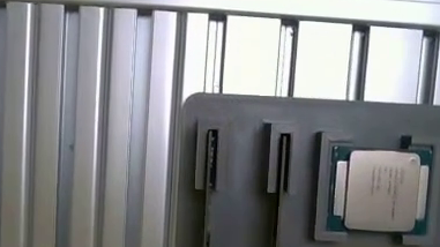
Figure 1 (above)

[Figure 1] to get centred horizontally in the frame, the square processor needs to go left.
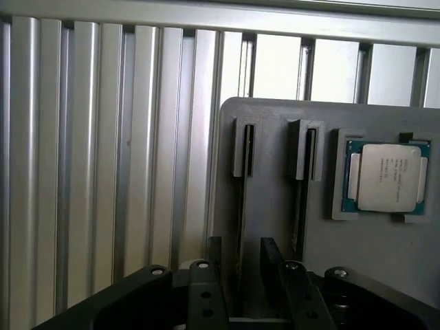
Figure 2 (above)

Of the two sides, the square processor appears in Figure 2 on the right.
